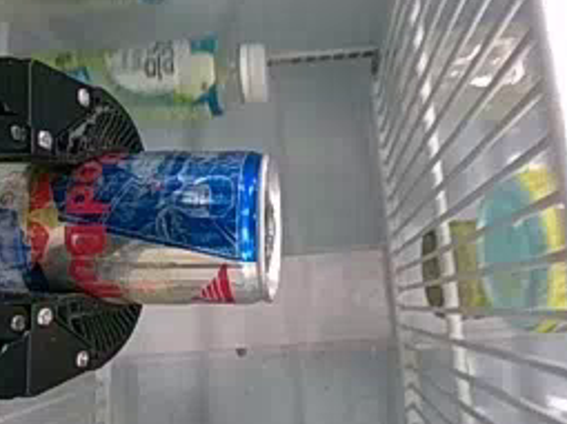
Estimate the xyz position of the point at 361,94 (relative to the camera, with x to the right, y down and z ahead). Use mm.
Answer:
(78, -118, 484)

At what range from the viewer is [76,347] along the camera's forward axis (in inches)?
5.65

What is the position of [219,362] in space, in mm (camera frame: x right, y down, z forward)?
(-61, 144, 458)

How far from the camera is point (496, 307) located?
203mm

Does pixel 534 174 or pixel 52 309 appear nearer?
pixel 52 309

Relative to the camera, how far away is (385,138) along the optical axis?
1.472 ft

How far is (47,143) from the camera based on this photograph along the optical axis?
13.6cm

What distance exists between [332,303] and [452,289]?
0.187 meters

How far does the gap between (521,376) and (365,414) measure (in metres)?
0.151

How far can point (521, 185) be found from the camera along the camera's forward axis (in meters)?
0.181

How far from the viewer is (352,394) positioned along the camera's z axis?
1.451 feet

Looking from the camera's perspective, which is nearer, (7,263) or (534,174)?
(7,263)

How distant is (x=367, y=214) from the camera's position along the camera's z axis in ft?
1.533

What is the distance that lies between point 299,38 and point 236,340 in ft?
0.935

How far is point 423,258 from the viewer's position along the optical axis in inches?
12.71

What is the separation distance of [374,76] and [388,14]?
0.268ft

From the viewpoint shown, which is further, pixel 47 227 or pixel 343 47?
pixel 343 47
